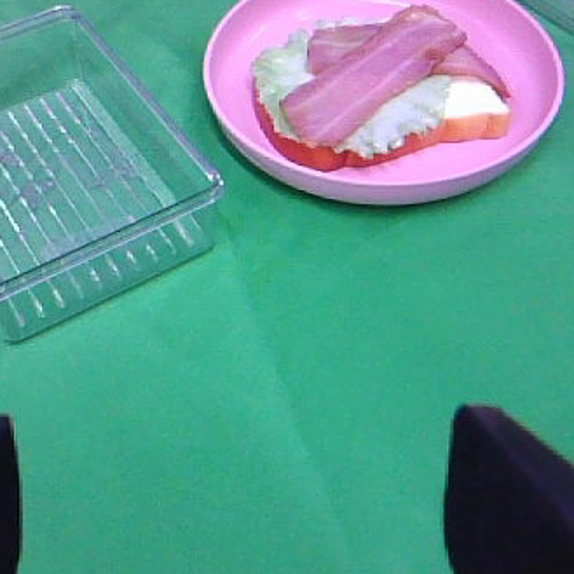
whats the distance to the bacon strip located at (330, 107) from the gripper fingers
Say it as you would aloud.
thirty-nine centimetres
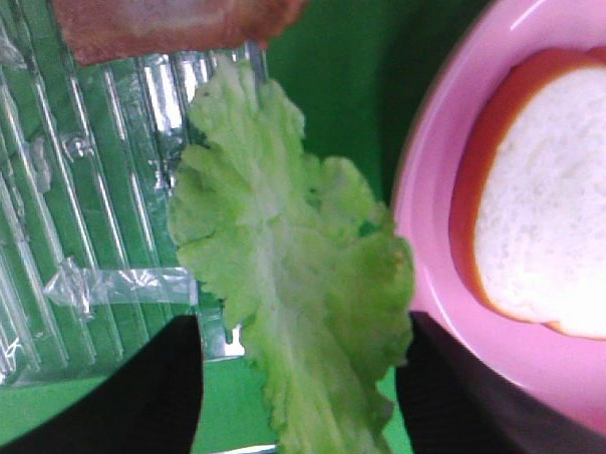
whats the distance to the lettuce leaf from the gripper fingers
Say it as you would aloud.
three centimetres
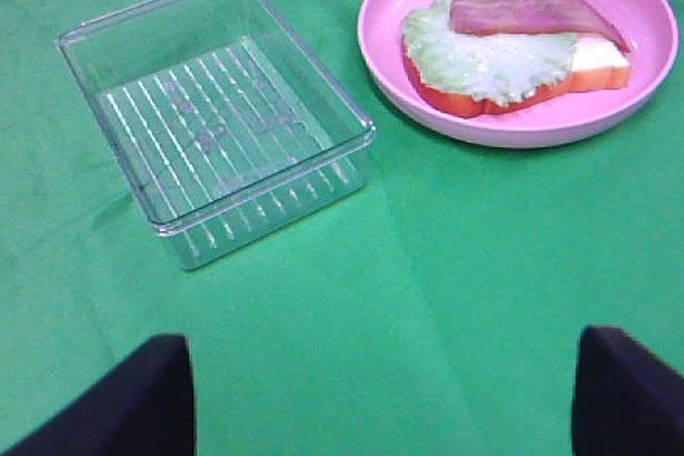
whats the distance to the bacon strip located at (518, 8) from the gripper fingers
Say it as you would aloud.
forty-four centimetres
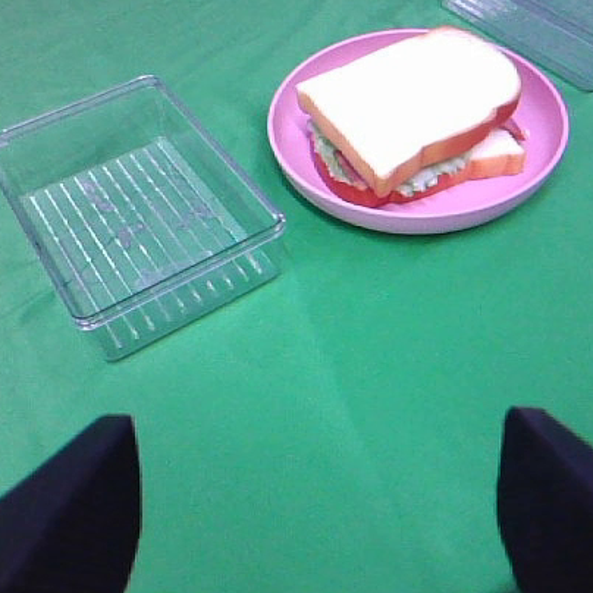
whats the distance to the pink plate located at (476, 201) from the gripper fingers
Say it as you would aloud.
forty centimetres
